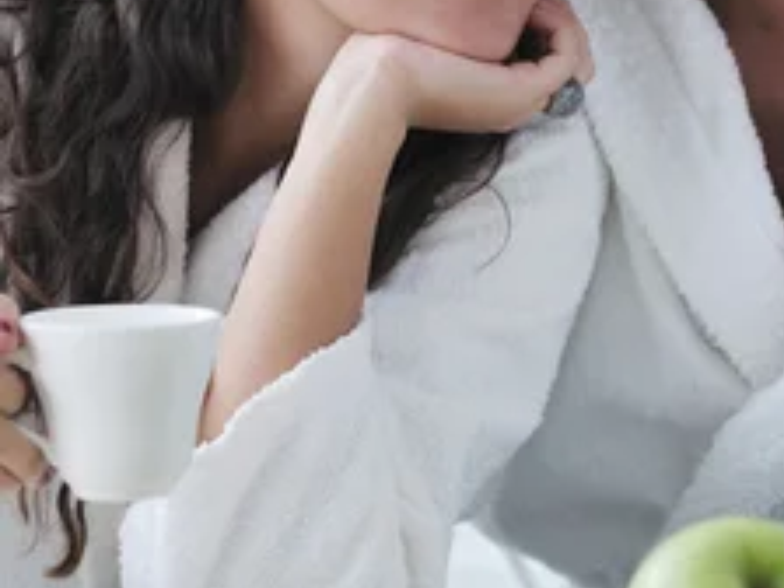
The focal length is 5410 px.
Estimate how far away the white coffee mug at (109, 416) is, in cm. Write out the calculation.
Edge pixels: (20, 327), (221, 327)
Real span ≈ 7.0 cm
Apparent span = 221 - 20 = 201 px
Distance from the camera = focal length * real span / apparent span = 5410 * 7.0 / 201 = 188.4 cm
